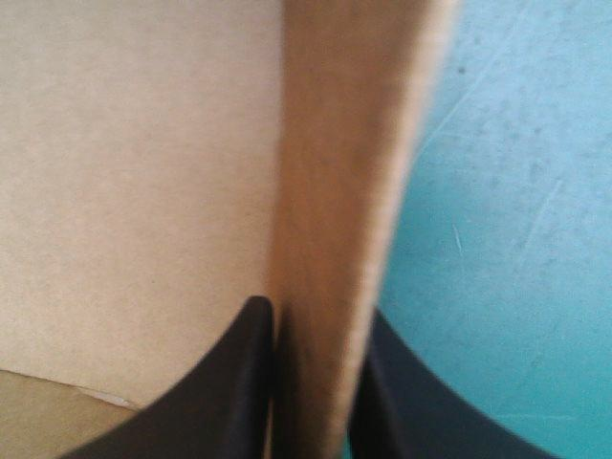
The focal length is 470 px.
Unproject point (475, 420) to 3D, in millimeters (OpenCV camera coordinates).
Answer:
(25, 31, 70)

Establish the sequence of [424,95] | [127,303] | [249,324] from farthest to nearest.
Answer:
[127,303]
[424,95]
[249,324]

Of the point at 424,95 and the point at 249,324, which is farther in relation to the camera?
the point at 424,95

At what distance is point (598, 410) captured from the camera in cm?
17.1

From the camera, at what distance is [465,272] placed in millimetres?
165

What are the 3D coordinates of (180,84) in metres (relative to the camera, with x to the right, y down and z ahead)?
(-0.042, -0.042, 0.161)

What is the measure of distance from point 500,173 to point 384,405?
0.10 metres

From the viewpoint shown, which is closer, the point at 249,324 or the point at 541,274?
the point at 249,324

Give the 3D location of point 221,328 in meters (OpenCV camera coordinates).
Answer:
(-0.032, 0.047, 0.182)

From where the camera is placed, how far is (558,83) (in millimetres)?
146

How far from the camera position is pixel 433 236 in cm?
16.3

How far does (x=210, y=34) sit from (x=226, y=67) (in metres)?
0.01

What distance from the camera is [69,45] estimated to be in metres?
0.16

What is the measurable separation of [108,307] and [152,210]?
0.04 metres

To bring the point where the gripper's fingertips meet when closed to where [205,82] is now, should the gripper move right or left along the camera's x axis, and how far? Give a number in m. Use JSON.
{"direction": "left", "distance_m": 0.035}

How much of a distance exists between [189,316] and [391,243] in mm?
82

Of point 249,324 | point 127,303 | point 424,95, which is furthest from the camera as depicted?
point 127,303

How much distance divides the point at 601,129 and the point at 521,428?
0.364 ft

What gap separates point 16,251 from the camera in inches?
7.28

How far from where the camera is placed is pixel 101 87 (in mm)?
164

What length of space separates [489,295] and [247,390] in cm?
11.0

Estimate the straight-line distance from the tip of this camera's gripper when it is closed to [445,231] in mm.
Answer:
66

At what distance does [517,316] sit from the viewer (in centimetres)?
16.6

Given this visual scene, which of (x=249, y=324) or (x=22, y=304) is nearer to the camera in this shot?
(x=249, y=324)

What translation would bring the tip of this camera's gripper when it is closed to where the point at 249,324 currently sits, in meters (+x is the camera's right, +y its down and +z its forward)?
(-0.013, -0.007, -0.021)

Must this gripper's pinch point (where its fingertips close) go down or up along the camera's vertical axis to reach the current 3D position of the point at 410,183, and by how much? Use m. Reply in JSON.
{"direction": "up", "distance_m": 0.040}

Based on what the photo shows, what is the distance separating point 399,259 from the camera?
16.7cm
